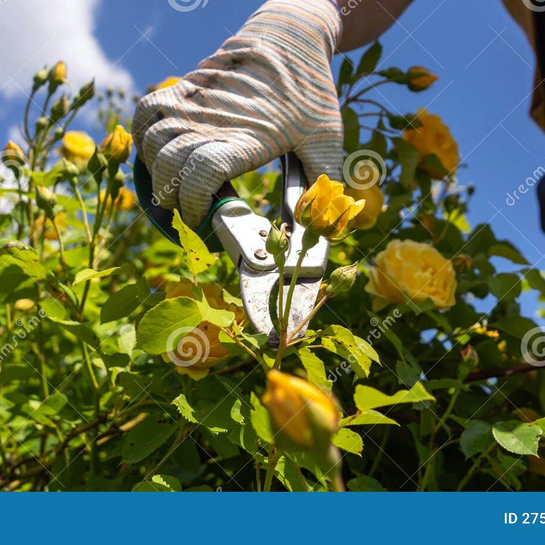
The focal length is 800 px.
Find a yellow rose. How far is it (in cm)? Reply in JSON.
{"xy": [202, 335], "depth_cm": 60.0}
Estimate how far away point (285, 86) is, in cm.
74.3
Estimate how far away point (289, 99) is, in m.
0.739
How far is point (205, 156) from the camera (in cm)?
65.0
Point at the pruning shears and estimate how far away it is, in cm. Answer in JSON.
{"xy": [252, 248], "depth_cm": 60.7}
